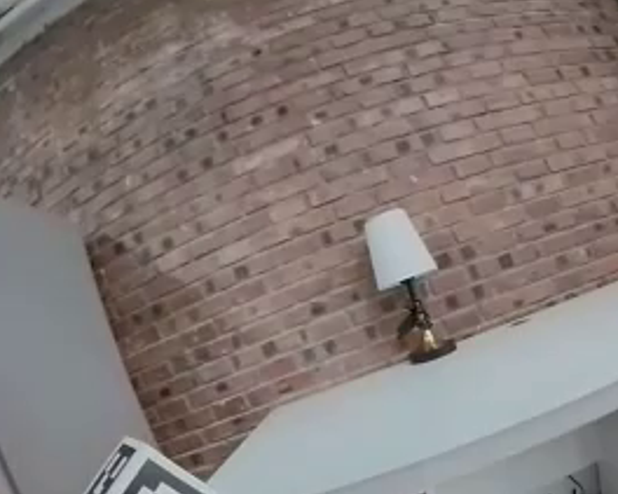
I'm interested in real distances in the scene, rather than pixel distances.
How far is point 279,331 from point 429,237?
0.518m

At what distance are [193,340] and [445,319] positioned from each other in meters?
0.767

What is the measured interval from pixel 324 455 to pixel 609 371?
43.7cm

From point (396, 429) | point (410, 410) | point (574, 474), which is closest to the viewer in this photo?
point (396, 429)

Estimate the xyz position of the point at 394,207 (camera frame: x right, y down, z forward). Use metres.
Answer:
(0.246, -0.121, 1.039)

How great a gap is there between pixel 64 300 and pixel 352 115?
974mm

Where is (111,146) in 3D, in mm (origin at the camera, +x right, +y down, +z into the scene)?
(-681, -376, 1206)

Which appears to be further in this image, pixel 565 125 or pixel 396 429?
pixel 565 125

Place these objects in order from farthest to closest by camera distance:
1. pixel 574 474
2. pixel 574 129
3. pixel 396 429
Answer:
1. pixel 574 129
2. pixel 574 474
3. pixel 396 429

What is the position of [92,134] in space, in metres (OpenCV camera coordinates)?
(-0.772, -0.438, 1.230)

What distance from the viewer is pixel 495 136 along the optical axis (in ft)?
3.430

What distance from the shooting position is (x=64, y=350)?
0.781 metres

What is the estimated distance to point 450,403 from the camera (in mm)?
488

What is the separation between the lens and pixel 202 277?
1.072 meters

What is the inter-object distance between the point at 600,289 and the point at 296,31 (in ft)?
4.204

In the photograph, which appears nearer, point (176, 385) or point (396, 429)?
point (396, 429)

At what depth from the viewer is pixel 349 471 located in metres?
0.379

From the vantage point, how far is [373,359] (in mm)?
962

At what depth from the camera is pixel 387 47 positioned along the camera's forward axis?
1.145 metres

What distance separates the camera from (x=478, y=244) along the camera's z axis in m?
0.988

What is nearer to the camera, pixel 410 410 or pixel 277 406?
pixel 410 410

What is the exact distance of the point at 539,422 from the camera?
0.382 meters

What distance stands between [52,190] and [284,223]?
35.34 inches
